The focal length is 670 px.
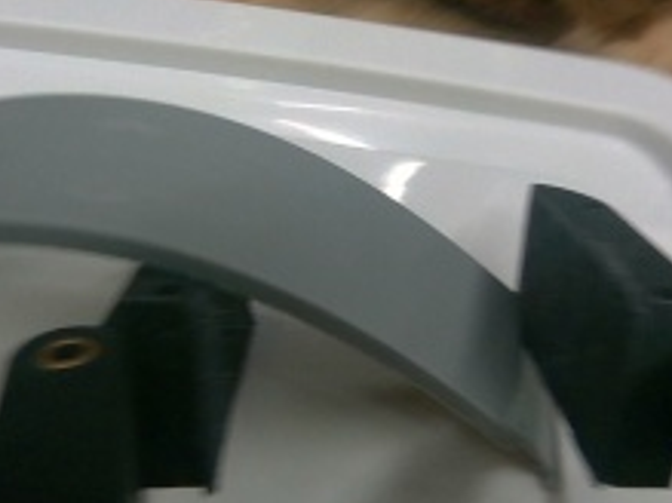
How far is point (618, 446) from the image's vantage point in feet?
0.244

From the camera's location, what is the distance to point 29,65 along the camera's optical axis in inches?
5.79

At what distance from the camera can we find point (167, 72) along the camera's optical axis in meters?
0.149

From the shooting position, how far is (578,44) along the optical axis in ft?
1.156

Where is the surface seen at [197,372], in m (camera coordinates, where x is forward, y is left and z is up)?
(0.072, 0.015, -0.013)

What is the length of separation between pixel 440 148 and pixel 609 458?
0.278 ft

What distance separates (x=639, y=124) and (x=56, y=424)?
0.437 ft

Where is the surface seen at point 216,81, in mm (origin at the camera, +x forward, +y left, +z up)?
(149, 27, 39)

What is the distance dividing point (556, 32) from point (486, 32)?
0.131 ft

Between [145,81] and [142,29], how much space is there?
11 mm

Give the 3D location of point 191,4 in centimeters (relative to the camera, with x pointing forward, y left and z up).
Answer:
(15.0, 3.3, 5.7)

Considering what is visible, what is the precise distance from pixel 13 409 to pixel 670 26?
405 mm

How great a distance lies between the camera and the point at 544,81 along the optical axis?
0.147 m

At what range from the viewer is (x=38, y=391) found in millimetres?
61

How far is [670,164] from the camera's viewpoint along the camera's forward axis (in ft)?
0.474

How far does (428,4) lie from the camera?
1.173 ft

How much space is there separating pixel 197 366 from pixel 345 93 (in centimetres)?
9.3

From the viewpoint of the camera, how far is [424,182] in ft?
0.468
